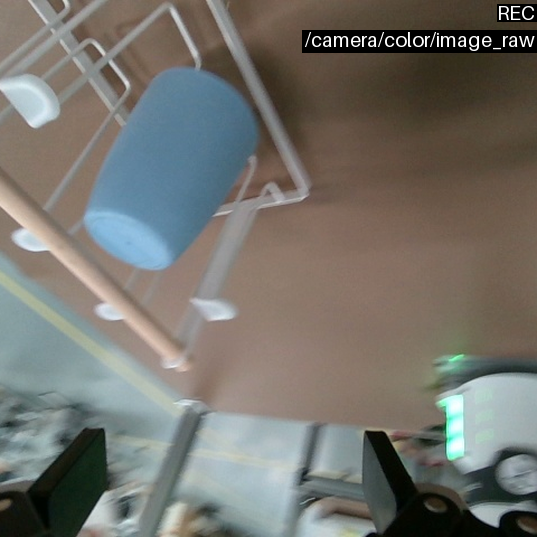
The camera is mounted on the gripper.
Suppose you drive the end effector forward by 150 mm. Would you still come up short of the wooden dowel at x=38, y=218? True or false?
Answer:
false
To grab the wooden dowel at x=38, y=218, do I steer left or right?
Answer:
left
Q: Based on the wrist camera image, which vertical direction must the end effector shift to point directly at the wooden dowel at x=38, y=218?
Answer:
up
